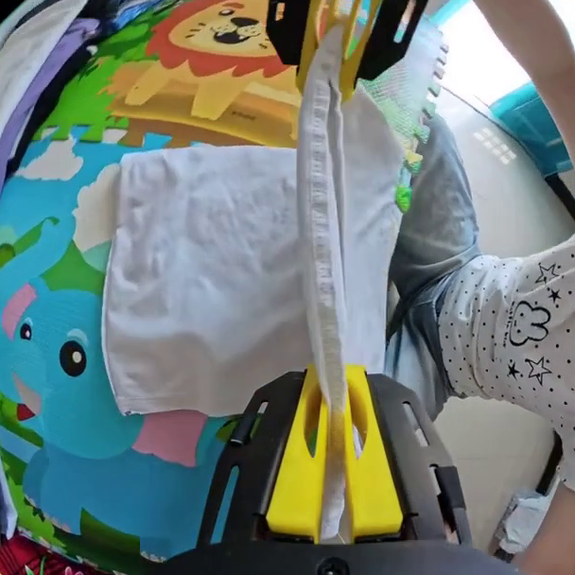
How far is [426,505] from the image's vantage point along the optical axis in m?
0.045

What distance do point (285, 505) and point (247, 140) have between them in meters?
0.461

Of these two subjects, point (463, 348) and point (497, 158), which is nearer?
point (463, 348)

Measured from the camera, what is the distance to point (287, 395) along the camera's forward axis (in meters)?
0.095

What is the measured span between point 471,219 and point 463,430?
1218 mm

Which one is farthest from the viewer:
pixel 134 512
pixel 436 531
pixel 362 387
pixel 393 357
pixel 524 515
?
pixel 524 515

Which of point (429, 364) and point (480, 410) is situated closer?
point (429, 364)

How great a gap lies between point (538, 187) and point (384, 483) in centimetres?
286.9

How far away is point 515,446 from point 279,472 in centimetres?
229.4

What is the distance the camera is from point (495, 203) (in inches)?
58.58

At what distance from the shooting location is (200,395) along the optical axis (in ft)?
1.091

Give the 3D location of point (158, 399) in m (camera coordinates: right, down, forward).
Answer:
(-0.185, 0.141, 0.328)

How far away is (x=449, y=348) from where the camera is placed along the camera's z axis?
545 millimetres

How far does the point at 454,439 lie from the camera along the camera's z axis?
3.610 ft

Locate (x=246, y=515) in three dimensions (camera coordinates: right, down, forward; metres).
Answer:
(-0.014, 0.056, 0.051)

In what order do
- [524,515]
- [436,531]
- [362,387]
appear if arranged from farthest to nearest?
[524,515] > [362,387] > [436,531]

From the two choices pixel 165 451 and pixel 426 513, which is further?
pixel 165 451

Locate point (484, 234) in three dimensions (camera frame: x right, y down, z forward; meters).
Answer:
(1.229, -0.427, 1.425)

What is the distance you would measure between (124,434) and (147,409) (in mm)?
67

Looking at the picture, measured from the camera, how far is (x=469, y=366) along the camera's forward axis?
1.601ft

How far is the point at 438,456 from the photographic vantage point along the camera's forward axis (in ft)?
0.194

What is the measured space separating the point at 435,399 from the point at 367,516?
65.3 centimetres

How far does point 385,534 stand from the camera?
42mm
